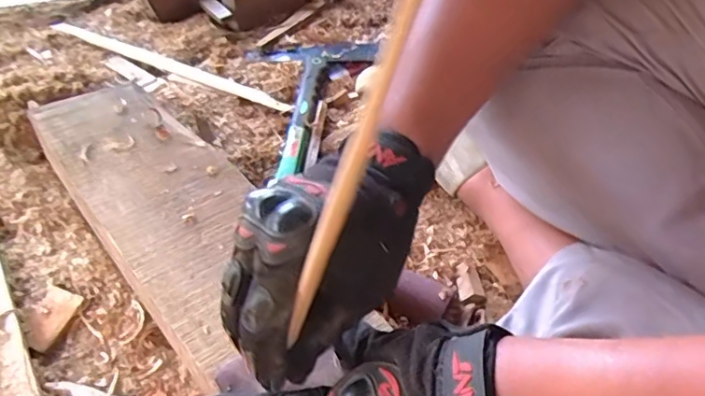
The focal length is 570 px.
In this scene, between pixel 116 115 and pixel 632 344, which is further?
pixel 116 115

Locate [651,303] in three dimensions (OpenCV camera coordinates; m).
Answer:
(0.189, 0.066, 0.346)

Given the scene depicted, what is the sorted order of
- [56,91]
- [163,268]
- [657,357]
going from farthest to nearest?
[56,91] > [163,268] > [657,357]

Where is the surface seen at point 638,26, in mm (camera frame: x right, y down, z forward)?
(190, -114, 367)

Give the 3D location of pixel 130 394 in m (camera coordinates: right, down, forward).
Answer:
(-0.169, 0.151, 0.443)

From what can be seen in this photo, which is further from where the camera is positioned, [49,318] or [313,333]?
[49,318]

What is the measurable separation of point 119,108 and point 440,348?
1.422 ft

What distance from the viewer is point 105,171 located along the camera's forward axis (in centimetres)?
50.9

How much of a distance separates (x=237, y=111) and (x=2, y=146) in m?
0.240

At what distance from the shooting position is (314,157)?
23.15 inches

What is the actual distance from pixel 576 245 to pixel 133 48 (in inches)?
22.95

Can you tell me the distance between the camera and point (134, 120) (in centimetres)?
57.1

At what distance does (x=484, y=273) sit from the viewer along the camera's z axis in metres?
0.499

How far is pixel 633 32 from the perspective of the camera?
370 mm

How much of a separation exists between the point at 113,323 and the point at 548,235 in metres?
0.363

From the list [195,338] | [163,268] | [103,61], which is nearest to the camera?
[195,338]

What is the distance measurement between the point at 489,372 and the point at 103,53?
25.31 inches

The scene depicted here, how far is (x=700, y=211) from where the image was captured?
1.177 ft

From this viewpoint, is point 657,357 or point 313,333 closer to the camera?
point 657,357

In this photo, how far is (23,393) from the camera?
42.7cm

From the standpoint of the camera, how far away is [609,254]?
405 mm

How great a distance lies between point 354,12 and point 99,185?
0.471 metres

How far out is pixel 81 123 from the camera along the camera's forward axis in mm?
559
